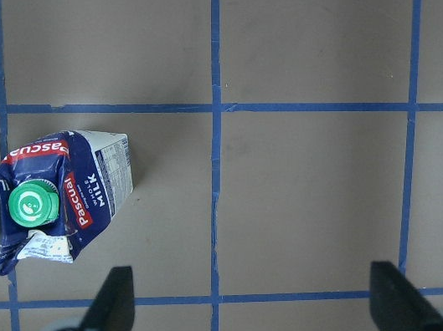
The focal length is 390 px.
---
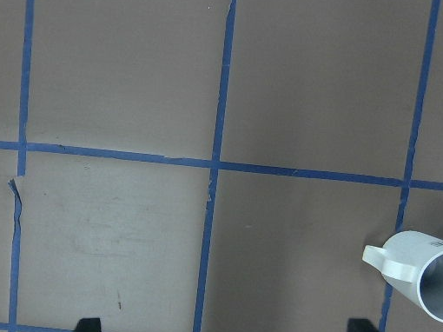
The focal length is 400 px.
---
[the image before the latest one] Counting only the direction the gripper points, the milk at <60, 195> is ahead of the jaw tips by 11.4 centimeters.
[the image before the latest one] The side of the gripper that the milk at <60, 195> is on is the left.
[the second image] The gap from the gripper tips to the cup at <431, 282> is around 44.7 centimeters.
